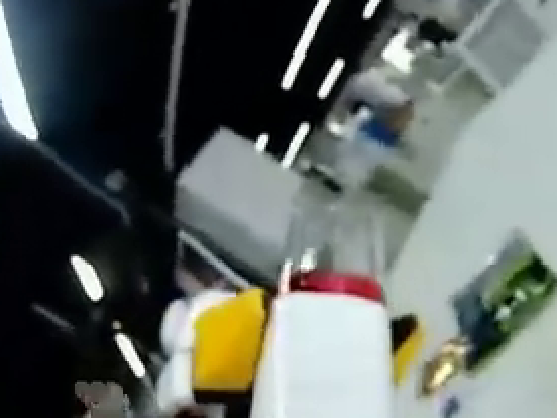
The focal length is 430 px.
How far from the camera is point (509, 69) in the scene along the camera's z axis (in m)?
1.542

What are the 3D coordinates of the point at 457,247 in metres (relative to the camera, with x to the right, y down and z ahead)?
(0.257, 0.048, 0.579)

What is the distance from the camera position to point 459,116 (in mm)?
2551

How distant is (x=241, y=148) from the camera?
5.087m

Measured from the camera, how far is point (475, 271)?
467 millimetres

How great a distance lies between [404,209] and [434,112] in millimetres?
1312

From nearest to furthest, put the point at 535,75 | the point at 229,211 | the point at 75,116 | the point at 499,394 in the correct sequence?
the point at 499,394 → the point at 535,75 → the point at 75,116 → the point at 229,211

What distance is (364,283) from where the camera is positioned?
0.401 feet

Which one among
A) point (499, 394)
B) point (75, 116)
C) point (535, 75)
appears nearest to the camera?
point (499, 394)

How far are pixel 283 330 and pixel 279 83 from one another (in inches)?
209.17

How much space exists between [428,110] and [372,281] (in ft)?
9.114

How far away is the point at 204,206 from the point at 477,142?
4.093 metres

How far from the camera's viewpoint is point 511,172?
556mm

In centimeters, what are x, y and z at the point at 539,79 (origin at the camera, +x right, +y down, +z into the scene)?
(49.5, -28.6, 70.4)

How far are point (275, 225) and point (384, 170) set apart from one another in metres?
1.647

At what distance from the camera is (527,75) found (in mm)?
805

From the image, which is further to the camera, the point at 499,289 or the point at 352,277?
the point at 499,289

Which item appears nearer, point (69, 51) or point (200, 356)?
point (200, 356)

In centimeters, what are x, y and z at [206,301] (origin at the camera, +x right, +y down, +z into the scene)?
(-4.6, 5.8, 26.4)

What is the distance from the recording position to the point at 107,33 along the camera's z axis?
9.178 feet

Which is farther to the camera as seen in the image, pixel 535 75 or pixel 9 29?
pixel 9 29

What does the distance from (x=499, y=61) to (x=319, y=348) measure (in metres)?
1.816

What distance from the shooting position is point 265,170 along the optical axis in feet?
16.294
